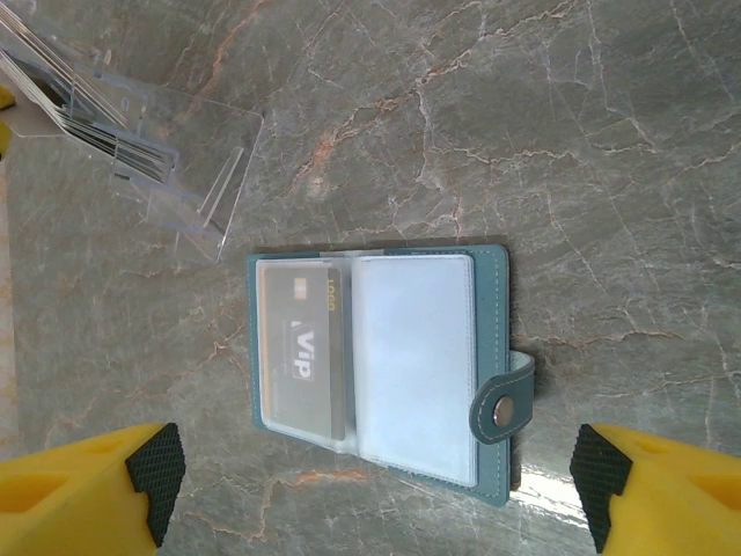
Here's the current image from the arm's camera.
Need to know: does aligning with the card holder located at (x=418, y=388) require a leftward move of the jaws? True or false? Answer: false
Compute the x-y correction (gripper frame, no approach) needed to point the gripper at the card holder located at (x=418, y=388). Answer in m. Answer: The in-plane displacement from the gripper axis to the card holder located at (x=418, y=388) amounts to 0.018 metres to the right and 0.057 metres down.
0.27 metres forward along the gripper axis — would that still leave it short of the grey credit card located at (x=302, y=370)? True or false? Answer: false
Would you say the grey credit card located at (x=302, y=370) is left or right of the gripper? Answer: Left!
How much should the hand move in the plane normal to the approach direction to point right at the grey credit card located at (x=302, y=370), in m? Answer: It's 0.038 metres to the left and 0.076 metres down.
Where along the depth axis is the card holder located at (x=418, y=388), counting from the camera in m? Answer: Somewhere near 0.195 metres.
